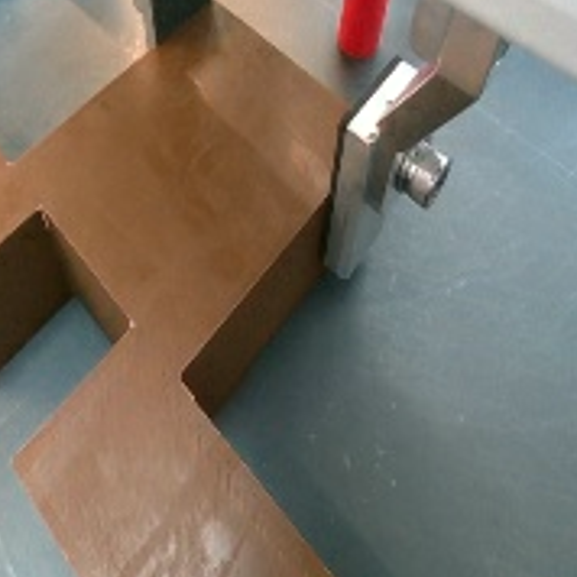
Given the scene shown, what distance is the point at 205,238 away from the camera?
12.3 cm

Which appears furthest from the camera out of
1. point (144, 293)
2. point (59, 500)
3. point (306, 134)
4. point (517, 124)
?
point (517, 124)

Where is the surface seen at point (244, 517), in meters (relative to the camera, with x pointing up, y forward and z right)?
(-0.032, 0.096, -0.008)

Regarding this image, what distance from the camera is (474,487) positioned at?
0.128 metres

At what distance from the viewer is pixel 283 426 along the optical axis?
128mm

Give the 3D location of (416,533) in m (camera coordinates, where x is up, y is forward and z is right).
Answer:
(-0.042, 0.122, 0.029)

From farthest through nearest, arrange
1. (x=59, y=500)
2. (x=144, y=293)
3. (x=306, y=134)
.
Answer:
(x=306, y=134), (x=144, y=293), (x=59, y=500)

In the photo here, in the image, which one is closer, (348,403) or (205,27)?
(348,403)

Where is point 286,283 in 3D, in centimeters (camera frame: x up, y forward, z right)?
(0.1, 13.6, -0.1)

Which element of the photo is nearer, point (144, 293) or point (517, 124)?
point (144, 293)

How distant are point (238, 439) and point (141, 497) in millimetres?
34

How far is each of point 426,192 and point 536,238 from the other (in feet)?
0.179

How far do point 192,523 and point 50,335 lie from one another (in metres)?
0.064

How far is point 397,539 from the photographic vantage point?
4.75 inches

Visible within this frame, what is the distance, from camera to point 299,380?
0.439 feet

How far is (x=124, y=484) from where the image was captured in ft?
0.317

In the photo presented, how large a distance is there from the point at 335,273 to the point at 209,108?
5.1 cm

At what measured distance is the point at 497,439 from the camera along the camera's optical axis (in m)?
0.133

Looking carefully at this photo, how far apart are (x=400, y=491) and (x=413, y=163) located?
0.193ft

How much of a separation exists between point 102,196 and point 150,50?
0.045 metres

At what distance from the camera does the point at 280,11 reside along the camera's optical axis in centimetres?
19.4

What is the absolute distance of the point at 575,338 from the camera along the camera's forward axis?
147mm

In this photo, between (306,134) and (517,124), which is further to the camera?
(517,124)
